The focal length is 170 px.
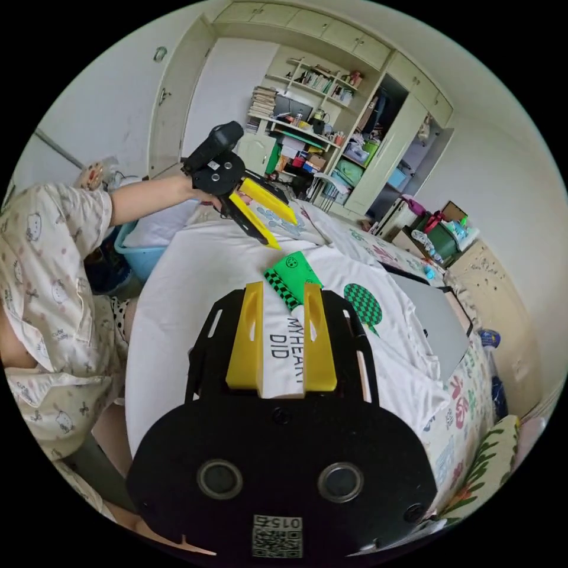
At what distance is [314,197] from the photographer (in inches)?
89.63

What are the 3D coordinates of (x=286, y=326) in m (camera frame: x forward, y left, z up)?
(0.296, -0.004, -0.068)

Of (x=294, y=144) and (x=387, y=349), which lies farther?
(x=294, y=144)

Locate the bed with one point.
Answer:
(467,378)

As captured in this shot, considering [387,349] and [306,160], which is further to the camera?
[306,160]

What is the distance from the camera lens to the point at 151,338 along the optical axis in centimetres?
21.3

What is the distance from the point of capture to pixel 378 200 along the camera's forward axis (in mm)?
2572

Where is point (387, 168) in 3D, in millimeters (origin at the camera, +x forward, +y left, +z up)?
(1899, -1584, 1843)

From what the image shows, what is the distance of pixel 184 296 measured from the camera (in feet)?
0.920

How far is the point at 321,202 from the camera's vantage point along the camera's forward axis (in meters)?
2.363

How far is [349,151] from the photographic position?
1798 mm

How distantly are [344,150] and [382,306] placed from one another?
2.451 m

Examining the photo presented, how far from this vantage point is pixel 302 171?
7.211 ft

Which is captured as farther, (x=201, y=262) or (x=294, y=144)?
(x=294, y=144)

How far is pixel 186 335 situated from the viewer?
0.239 metres

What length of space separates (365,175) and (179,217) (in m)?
2.573

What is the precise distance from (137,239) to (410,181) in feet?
11.804

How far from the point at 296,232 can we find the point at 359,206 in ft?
8.239
